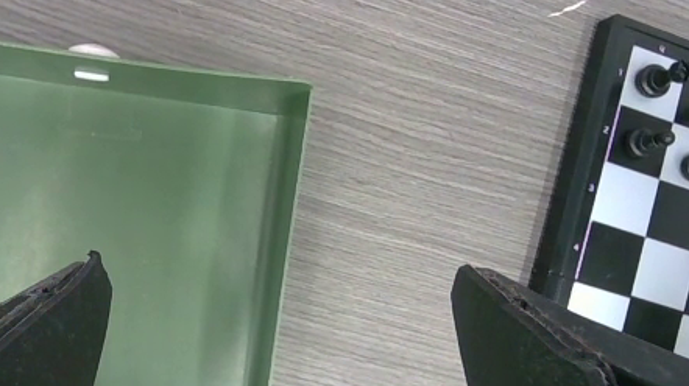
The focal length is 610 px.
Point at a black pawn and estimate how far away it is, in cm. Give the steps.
Pixel: (644, 142)
Edges: (625, 143), (671, 143)
Apparent size = 671 - 625 = 46 px
Real size ~ 2.5 cm
Distance from the camera = focal length * real size / apparent size = 610 * 2.5 / 46 = 33.2 cm
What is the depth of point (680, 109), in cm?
32.1
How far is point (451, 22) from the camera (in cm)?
32.1
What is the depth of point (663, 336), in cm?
31.5
